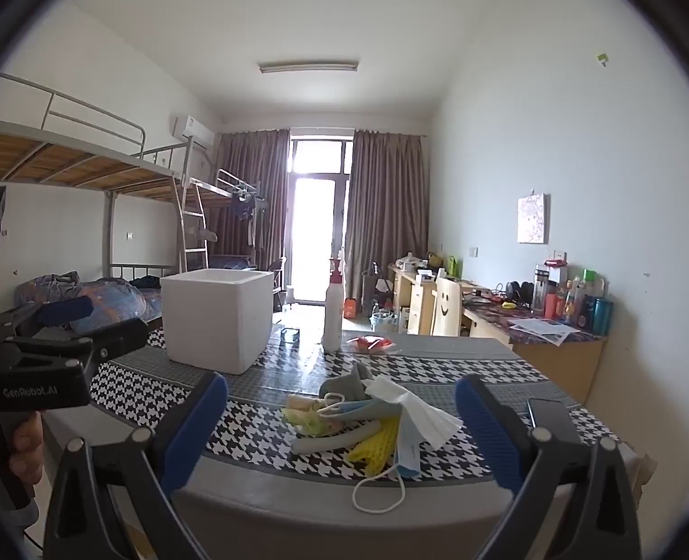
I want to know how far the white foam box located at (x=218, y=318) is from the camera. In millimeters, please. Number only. 416
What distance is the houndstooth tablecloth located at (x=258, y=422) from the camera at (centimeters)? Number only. 31
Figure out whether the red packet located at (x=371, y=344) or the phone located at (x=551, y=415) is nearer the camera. phone
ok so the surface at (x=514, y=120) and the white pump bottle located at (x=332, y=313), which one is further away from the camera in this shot surface at (x=514, y=120)
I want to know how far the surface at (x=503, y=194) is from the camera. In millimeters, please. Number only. 1758
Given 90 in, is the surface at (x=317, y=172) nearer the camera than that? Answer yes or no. No
